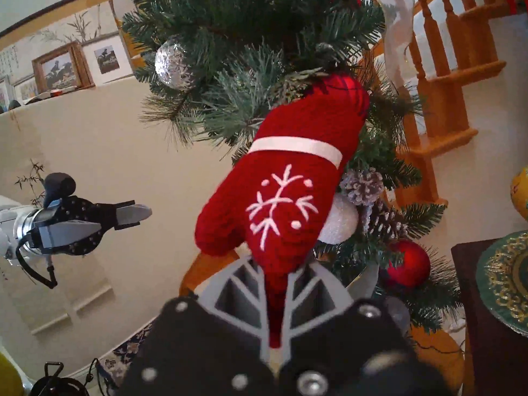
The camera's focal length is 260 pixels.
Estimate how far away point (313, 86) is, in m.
0.28
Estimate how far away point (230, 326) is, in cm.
6.9
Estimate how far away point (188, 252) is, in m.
1.69
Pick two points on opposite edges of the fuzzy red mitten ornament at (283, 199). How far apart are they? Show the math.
Actual span ≈ 4.8 cm
Edges: (226, 177), (326, 217)
Span in pixels = √((326 − 226)² + (217 − 177)²) = 108 px
